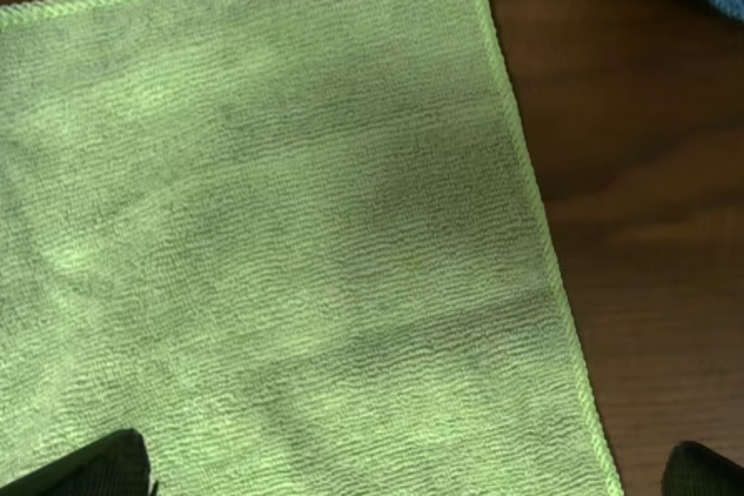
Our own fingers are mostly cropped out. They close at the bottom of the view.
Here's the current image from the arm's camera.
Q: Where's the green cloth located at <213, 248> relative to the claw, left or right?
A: left
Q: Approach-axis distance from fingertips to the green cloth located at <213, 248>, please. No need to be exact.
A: 0.08 m
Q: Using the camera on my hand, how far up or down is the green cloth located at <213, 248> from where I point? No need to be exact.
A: up 0.01 m
